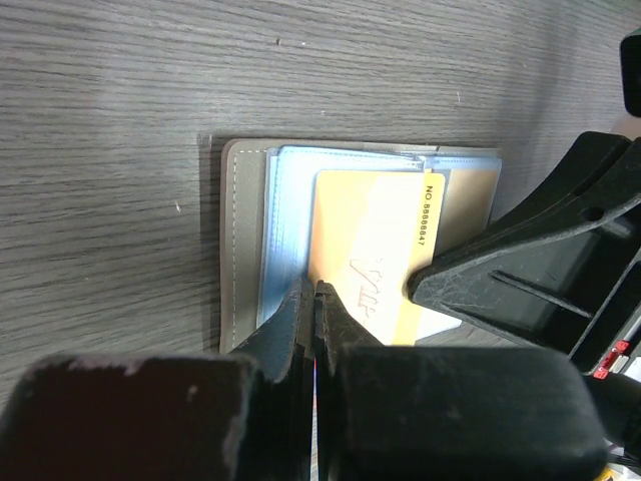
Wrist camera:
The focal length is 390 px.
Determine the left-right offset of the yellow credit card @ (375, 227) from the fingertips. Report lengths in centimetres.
right by 2.5 cm

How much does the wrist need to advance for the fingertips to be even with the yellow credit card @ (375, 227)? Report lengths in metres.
0.024 m

